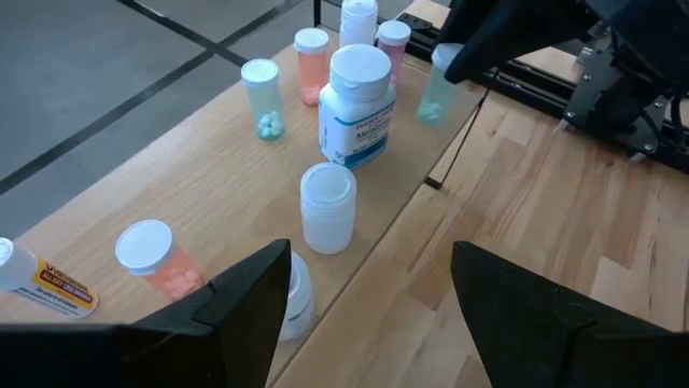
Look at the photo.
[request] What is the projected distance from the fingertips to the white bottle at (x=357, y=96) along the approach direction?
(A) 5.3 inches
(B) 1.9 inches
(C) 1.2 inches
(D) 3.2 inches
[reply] A
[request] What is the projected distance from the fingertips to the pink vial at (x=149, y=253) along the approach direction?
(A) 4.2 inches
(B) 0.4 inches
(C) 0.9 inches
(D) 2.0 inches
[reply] D
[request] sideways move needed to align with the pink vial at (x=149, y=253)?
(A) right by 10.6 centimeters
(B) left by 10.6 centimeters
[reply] B
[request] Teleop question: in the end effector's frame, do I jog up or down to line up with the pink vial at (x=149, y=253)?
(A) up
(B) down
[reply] B
